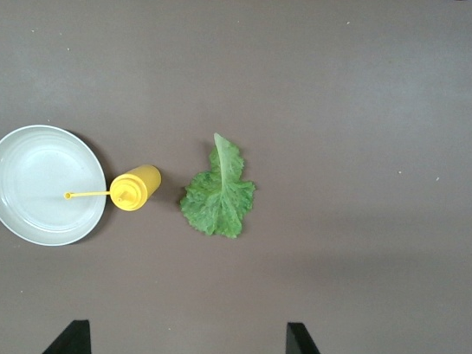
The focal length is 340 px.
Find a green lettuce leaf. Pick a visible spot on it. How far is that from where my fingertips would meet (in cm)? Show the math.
Where the fingertips would meet: pixel (191, 330), depth ≈ 16.4 cm
Green lettuce leaf: pixel (216, 202), depth ≈ 54.9 cm
Ahead = object depth − fingertip depth = 54.9 − 16.4 = 38.5 cm
Right of the fingertips ≈ 1.5 cm
Down from the fingertips ≈ -6.8 cm
Straight-line distance = √(ahead² + right² + down²) = √(38.5² + 1.5² + (-6.8)²) = 39.1 cm
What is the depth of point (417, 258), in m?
0.582
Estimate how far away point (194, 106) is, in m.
0.534
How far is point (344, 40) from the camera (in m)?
0.509
